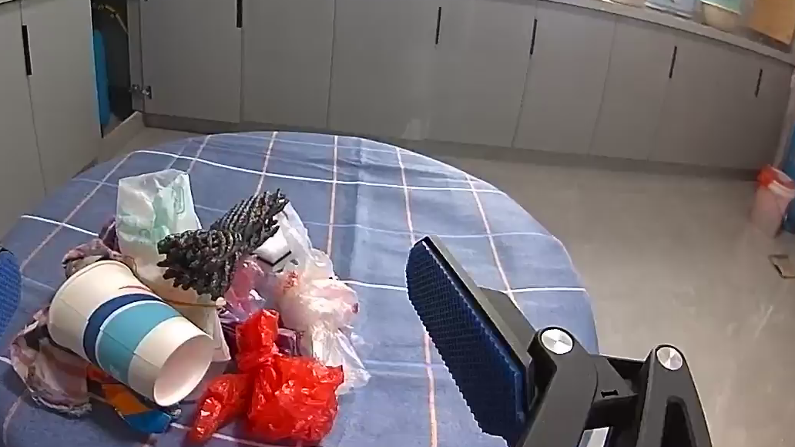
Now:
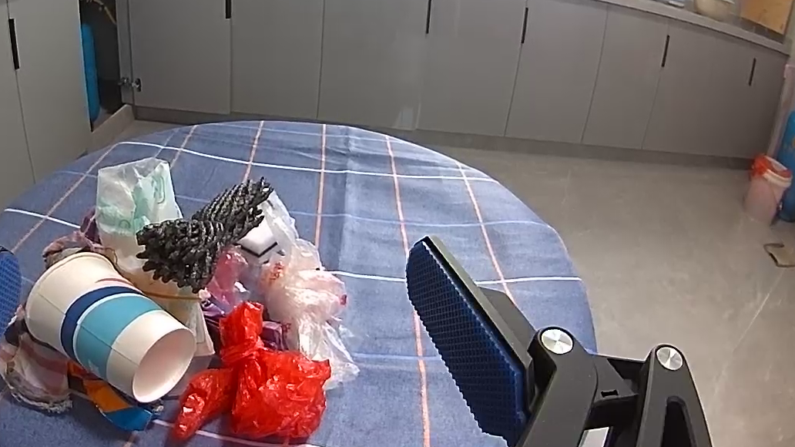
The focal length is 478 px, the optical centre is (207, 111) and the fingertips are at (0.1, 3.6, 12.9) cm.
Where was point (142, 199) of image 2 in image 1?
[162, 209]
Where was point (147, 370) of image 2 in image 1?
[168, 375]
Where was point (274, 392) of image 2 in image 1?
[289, 396]
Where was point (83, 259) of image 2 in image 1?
[105, 267]
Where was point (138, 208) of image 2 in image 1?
[158, 218]
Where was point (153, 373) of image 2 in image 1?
[173, 378]
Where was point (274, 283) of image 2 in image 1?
[288, 292]
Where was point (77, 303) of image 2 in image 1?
[99, 309]
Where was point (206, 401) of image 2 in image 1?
[223, 404]
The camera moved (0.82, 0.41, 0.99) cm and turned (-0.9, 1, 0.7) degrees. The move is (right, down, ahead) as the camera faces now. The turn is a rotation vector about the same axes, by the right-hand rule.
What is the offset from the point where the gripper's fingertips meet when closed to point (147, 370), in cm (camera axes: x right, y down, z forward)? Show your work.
Same point in image 1: (168, 375)
Lens distortion: too large to triangulate
Estimated depth ≈ 23.3 cm
Right of the camera ≈ -3.3 cm
Down from the camera ≈ 14.2 cm
Offset = (right, down, depth) - fingertips = (-3.3, 14.2, 23.3) - (0.1, 3.6, 12.9) = (-3.4, 10.6, 10.4) cm
Between the fingers? no
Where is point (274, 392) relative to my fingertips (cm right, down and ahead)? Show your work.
Same point in image 1: (289, 396)
Lens distortion: too large to triangulate
Estimated depth ≈ 22.9 cm
Right of the camera ≈ 3.7 cm
Down from the camera ≈ 15.5 cm
Offset = (right, down, depth) - fingertips = (3.7, 15.5, 22.9) - (0.1, 3.6, 12.9) = (3.6, 11.9, 10.0) cm
Between the fingers? no
